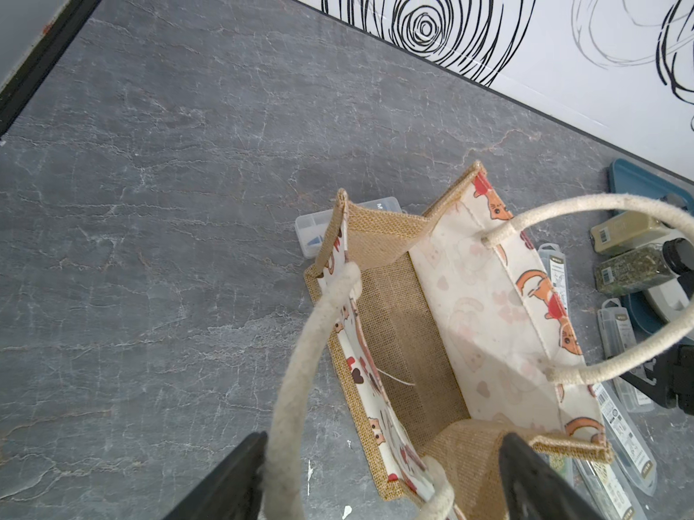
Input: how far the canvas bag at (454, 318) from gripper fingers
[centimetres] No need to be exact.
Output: 24 cm
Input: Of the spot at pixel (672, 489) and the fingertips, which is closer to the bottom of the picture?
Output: the spot at pixel (672, 489)
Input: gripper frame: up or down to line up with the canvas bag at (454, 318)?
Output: down
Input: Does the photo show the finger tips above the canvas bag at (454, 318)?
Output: no
